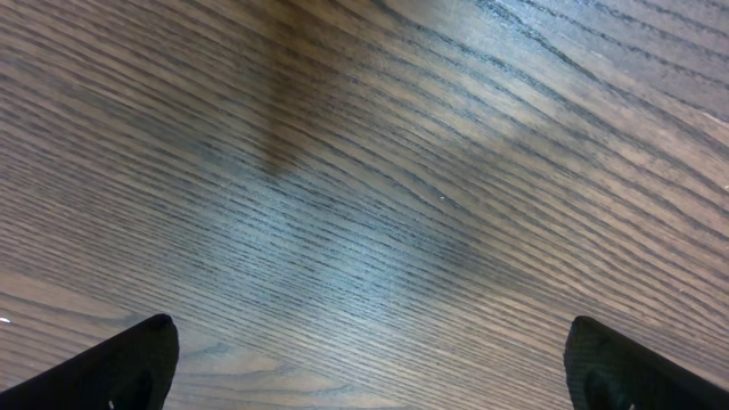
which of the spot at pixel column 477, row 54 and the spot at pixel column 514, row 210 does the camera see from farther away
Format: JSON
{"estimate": "spot at pixel column 514, row 210"}

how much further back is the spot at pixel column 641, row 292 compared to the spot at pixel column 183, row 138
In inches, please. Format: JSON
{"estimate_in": 0.8}

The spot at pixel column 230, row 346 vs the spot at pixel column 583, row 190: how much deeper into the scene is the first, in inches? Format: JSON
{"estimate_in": 1.7}

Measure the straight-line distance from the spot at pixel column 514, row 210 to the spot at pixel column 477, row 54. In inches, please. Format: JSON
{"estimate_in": 2.1}

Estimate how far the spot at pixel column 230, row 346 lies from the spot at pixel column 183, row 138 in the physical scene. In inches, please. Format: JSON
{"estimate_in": 3.8}

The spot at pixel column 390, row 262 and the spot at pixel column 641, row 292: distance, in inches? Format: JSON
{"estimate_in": 3.9}

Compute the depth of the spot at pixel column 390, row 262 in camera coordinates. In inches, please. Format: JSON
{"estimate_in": 5.5}

